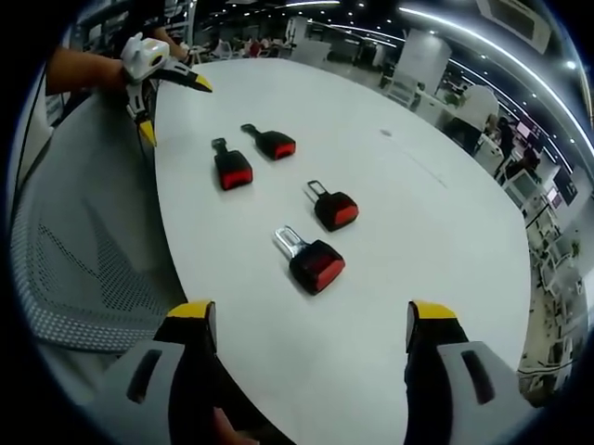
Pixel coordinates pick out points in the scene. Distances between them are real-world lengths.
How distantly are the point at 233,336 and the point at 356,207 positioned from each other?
23.2cm

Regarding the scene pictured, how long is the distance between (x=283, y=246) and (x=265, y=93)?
61.4cm

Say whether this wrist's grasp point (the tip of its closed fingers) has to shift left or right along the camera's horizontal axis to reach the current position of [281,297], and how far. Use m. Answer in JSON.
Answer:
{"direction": "left", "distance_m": 0.027}

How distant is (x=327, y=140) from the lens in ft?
1.49

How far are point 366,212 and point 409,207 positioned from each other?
11.8cm

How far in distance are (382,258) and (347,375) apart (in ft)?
0.55

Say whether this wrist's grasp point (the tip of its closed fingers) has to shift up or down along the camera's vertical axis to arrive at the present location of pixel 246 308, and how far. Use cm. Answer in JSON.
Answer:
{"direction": "down", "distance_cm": 2.8}

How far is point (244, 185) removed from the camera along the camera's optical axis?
0.986ft

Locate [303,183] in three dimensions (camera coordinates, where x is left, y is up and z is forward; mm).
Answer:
(0, 68, 331)

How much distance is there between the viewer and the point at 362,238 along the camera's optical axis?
280 millimetres

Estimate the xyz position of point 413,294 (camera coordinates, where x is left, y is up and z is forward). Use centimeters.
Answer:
(-15.5, -10.1, 23.3)

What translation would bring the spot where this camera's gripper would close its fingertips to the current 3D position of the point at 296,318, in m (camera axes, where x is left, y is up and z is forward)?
(0.011, -0.040, 0.066)

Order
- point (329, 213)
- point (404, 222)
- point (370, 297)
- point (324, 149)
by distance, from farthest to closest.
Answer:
1. point (324, 149)
2. point (404, 222)
3. point (329, 213)
4. point (370, 297)

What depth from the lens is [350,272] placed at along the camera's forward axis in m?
0.24

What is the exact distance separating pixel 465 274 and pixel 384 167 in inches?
12.14

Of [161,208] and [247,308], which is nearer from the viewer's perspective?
[247,308]

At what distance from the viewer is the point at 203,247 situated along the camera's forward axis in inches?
8.70

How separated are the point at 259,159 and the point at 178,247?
0.22 metres

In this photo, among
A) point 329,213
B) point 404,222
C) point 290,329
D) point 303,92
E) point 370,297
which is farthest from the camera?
point 303,92

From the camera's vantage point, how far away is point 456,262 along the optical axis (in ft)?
0.94

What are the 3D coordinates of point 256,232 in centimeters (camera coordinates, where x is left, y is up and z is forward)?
(6.0, -1.2, 25.1)

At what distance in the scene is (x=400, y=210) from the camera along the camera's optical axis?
342 millimetres

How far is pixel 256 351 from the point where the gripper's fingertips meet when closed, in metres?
0.09

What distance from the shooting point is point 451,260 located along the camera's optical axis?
28.9 cm

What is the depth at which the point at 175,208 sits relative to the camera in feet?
0.81

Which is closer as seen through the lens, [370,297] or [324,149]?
[370,297]

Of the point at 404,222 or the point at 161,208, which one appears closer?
the point at 161,208
